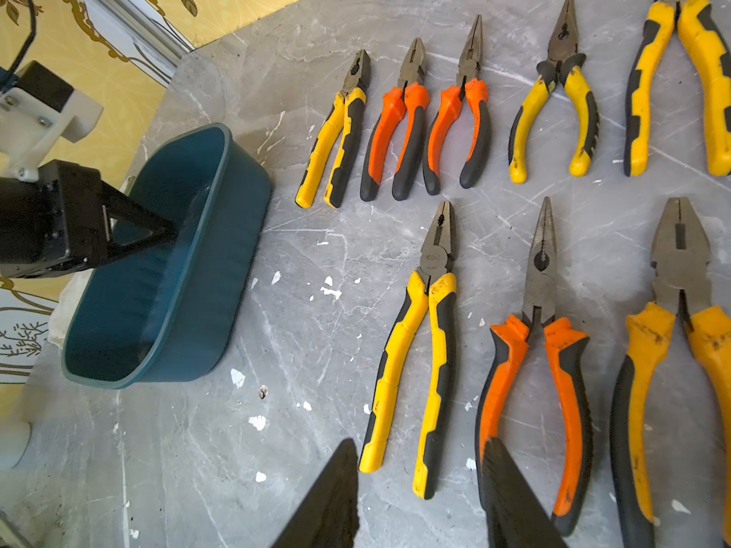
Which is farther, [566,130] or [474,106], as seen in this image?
[474,106]

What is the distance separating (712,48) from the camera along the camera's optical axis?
0.166 m

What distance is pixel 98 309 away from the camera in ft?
1.258

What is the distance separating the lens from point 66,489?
399mm

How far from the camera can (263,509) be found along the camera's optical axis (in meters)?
0.257

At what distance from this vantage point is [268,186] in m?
0.375

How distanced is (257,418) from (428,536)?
16.1 cm

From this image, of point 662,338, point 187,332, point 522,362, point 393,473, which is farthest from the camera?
point 187,332

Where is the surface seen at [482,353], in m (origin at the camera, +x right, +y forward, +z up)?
(0.076, 0.205, -0.048)

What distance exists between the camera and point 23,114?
0.240 metres

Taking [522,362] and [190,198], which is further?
[190,198]

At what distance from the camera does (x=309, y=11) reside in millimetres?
504

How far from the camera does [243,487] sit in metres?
0.273

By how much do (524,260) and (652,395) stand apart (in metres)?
0.097

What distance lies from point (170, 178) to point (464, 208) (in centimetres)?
36.0

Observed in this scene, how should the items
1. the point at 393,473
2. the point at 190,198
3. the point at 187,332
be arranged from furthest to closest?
1. the point at 190,198
2. the point at 187,332
3. the point at 393,473

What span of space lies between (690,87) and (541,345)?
183 mm

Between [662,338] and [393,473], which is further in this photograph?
[393,473]

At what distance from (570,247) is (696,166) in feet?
0.269

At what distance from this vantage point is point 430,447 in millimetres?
189

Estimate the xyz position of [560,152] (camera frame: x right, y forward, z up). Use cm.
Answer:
(13.9, 21.7, 8.1)

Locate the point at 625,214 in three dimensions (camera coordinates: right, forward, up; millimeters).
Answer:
(160, 181, 34)

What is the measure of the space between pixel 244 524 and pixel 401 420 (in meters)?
0.144
